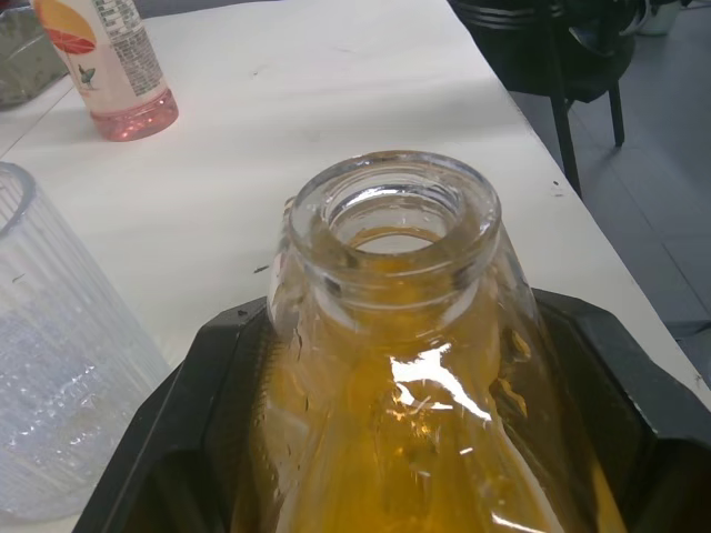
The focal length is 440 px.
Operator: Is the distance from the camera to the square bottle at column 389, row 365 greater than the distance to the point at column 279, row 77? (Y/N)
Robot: N
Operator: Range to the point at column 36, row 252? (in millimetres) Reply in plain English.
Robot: The depth of the point at column 36, row 252 is 103 millimeters.
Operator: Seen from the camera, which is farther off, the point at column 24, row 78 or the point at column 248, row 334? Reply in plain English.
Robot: Ranking the point at column 24, row 78 and the point at column 248, row 334 by depth, the farther comes out as the point at column 24, row 78.
